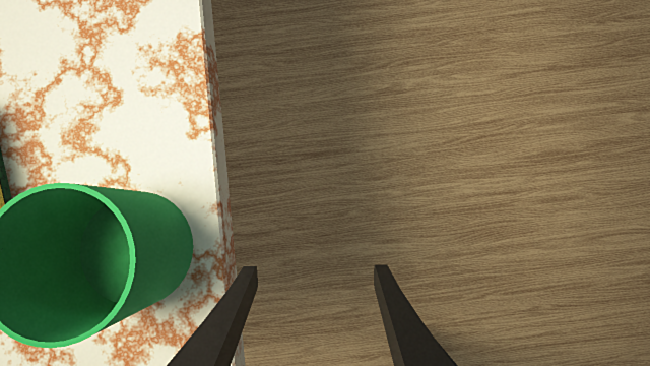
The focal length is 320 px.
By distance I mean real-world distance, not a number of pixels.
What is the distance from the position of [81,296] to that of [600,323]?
1.381 metres

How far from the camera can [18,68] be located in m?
0.269

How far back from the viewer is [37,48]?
271 millimetres

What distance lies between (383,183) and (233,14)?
79.7 cm

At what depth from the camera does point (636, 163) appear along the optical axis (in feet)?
3.564

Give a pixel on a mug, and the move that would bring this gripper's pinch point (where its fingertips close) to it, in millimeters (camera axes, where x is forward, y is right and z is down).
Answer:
(85, 259), offset (121, -180, 23)

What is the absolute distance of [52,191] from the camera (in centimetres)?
19.0

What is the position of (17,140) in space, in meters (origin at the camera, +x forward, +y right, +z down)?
(0.264, -0.249, -0.034)

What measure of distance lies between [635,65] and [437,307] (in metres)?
1.072

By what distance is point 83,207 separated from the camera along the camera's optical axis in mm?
236

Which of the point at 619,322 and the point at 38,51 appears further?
the point at 619,322

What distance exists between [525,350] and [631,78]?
98.2 centimetres

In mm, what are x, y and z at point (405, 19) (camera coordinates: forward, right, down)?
(1144, 284, -574)

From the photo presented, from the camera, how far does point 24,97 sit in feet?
0.876

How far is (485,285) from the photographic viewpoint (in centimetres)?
105.7

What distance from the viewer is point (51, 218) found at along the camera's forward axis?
216mm

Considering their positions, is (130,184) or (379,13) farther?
(379,13)
